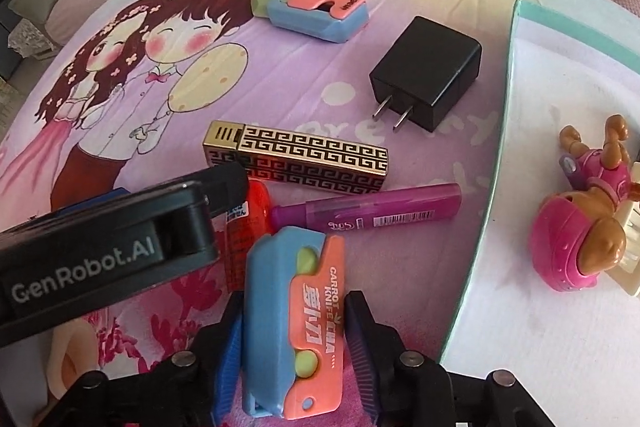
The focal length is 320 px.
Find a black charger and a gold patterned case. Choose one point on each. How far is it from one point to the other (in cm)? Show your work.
Black charger: pixel (429, 68), depth: about 13.0 cm
Gold patterned case: pixel (271, 154), depth: about 13.2 cm
Gap across the image: about 8.7 cm
Depth gap = 13.2 - 13.0 = 0.2 cm
Distance = sqrt(gap across the image^2 + depth gap^2) = sqrt(8.7^2 + 0.2^2) = 8.7 cm
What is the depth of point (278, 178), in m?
0.15
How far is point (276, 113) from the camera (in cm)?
17.5
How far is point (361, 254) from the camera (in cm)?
13.5
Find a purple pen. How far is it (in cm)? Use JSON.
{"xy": [426, 203], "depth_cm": 11.9}
